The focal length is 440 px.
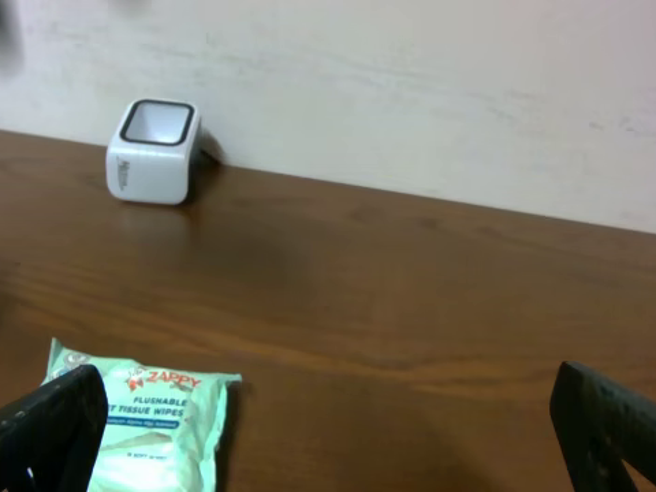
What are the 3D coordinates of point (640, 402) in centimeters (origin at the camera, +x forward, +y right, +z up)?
(7.5, 5.3, -2.6)

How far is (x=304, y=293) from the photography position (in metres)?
0.393

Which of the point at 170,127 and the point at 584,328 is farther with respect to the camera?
the point at 170,127

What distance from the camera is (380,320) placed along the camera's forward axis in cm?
37.3

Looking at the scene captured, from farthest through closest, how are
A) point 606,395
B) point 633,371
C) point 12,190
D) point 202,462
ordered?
1. point 12,190
2. point 633,371
3. point 202,462
4. point 606,395

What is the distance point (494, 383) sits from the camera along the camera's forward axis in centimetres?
32.7

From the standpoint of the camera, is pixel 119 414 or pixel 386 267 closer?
pixel 119 414

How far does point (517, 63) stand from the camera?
0.523 meters

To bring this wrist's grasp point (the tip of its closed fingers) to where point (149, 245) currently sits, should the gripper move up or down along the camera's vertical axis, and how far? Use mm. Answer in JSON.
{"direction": "up", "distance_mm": 35}

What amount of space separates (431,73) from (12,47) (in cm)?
53.5

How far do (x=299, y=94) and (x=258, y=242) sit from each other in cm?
21.9

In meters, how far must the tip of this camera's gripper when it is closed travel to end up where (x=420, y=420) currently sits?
0.219

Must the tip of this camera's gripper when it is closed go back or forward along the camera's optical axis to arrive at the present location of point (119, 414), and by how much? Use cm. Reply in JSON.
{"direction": "forward", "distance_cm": 13.8}

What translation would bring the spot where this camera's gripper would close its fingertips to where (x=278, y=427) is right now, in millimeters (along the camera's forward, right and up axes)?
(178, -29, -77)

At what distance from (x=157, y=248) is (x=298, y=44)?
0.297 m

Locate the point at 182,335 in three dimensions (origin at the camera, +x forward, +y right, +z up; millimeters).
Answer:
(329, -109, -67)

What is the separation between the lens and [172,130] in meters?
0.502

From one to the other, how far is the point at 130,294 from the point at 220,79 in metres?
0.321

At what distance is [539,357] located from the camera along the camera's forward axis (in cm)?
35.9

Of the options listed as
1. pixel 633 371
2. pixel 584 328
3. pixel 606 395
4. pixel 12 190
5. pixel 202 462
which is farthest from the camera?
pixel 12 190

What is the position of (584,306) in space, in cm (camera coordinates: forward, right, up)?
(43.2, 24.9, -5.9)

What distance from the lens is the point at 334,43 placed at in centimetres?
52.7

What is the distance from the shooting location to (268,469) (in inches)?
9.77

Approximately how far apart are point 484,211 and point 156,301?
43.0 cm

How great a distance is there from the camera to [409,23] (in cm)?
51.1

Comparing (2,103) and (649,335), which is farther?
(2,103)

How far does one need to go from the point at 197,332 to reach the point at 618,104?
54.9 centimetres
